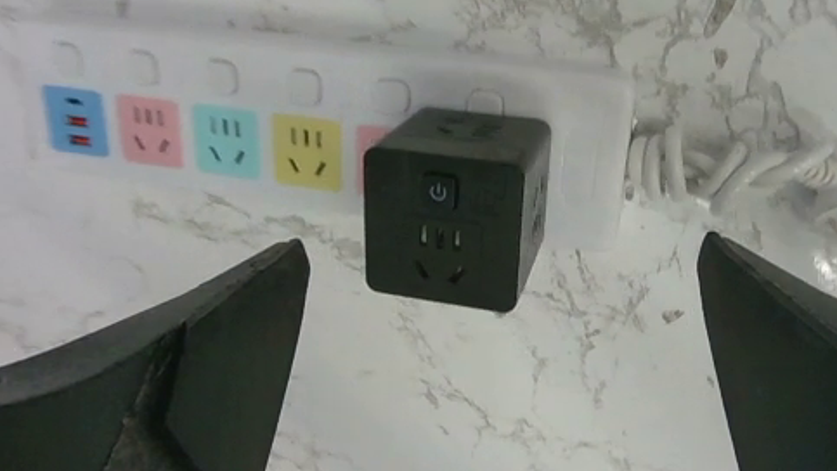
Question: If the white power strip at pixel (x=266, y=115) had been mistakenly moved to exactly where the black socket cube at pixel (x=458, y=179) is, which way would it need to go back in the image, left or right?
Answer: left

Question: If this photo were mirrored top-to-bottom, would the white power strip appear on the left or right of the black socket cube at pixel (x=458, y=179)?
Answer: left

